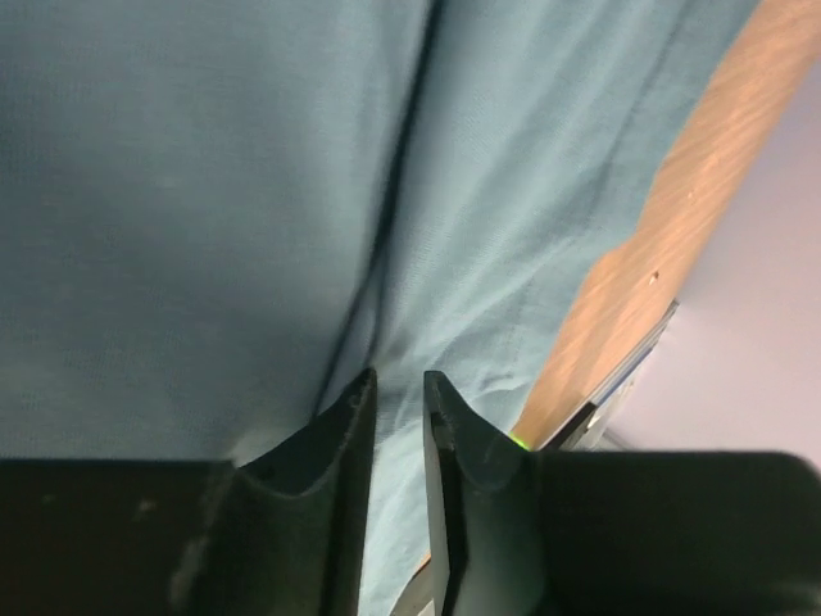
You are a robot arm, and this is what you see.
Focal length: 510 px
Input: Estimate the left/right move needed to align the gripper with the cloth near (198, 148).
Output: Left: 30 mm.
